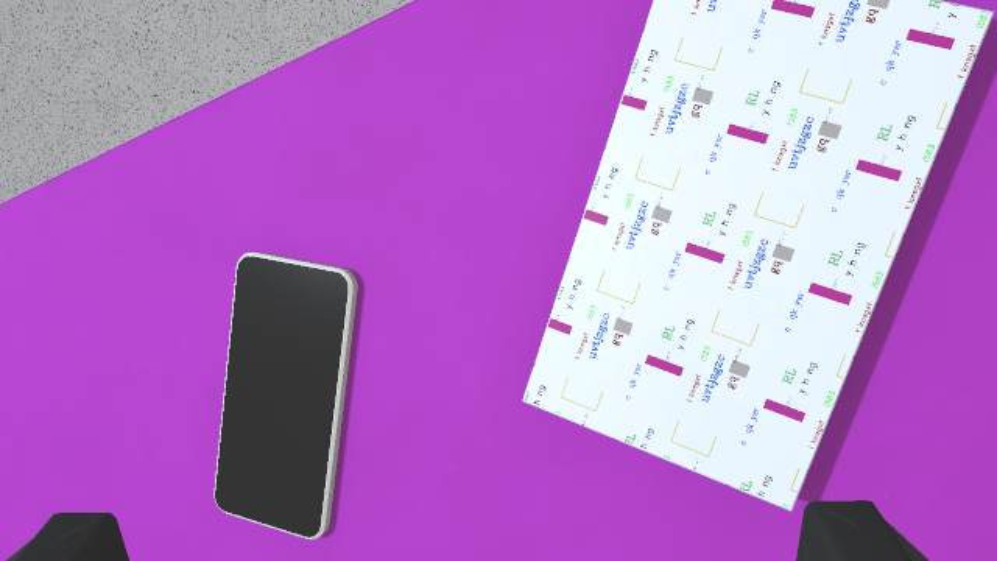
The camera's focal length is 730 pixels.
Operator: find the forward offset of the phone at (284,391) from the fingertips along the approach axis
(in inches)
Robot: 11.0 inches
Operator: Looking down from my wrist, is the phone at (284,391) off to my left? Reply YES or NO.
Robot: YES
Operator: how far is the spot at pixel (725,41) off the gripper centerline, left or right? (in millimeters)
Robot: right 99 millimeters
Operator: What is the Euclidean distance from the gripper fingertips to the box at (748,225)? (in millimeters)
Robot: 259 millimeters
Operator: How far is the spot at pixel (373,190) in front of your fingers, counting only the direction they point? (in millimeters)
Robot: 309 millimeters
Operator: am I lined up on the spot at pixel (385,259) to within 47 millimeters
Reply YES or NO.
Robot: NO
